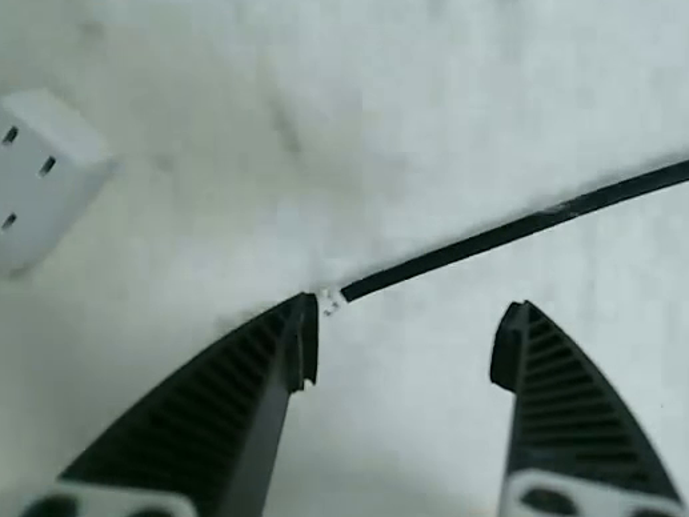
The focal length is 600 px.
<question>Less than 30 centimetres between the lens and the spot at pixel [389, 75]?</question>
<answer>Yep</answer>
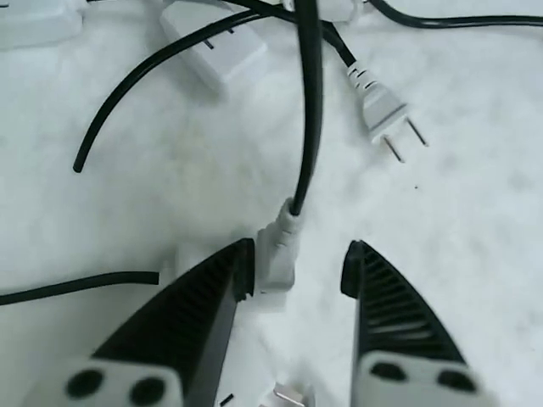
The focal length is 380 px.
<question>Less than 11 centimetres between the lens and the spot at pixel [337, 201]?</question>
<answer>Nope</answer>
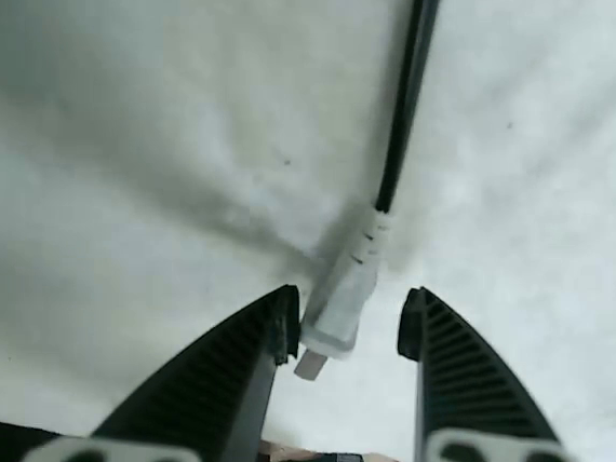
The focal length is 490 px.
<question>Less than 7 centimetres between the lens and the worktop at [136, 143]?</question>
<answer>Nope</answer>
